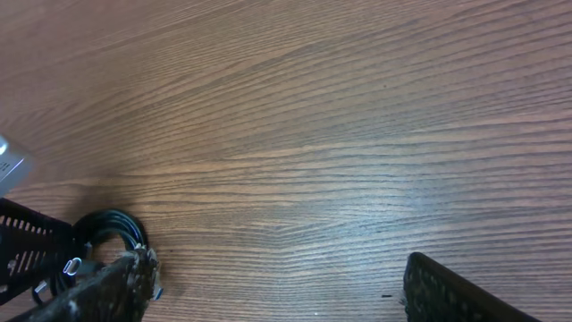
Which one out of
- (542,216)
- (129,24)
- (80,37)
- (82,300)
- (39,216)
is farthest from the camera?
(80,37)

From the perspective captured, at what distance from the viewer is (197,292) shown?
26.1cm

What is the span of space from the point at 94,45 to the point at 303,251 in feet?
1.497

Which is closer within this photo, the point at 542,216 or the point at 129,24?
the point at 542,216

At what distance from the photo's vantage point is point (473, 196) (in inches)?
8.63

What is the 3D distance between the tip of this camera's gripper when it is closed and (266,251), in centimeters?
16.6

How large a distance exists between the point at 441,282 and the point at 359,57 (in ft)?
0.848

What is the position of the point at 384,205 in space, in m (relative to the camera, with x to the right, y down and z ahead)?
(0.083, 0.037, 0.237)

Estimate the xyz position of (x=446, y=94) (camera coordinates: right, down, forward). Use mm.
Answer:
(143, -57, 252)

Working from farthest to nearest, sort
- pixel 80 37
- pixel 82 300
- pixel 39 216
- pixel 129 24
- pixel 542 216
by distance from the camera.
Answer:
pixel 80 37 > pixel 129 24 > pixel 39 216 > pixel 542 216 > pixel 82 300

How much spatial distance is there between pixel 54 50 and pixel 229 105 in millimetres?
385

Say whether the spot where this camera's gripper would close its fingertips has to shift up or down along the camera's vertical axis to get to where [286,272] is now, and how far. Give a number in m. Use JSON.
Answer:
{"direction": "down", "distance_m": 0.060}

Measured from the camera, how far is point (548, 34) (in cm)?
24.3

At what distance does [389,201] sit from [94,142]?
362 mm

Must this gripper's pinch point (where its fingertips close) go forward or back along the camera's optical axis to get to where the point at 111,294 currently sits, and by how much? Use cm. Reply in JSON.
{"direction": "back", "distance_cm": 2.4}

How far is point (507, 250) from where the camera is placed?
0.201 metres

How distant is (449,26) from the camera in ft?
0.898

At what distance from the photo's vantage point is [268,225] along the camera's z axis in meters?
0.262

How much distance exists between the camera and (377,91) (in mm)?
273

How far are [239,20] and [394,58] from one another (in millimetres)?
200

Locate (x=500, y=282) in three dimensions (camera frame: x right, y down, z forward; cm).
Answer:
(14.8, 8.4, 19.7)

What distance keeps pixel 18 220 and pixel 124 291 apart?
10.97 inches

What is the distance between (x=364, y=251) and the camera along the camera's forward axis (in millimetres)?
230

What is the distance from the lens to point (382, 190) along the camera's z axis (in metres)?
0.241

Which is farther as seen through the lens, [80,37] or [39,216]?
[80,37]

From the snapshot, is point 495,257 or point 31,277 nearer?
point 495,257

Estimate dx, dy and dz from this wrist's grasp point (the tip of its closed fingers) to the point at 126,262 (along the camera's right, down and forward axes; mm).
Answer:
(-44, -6, -13)
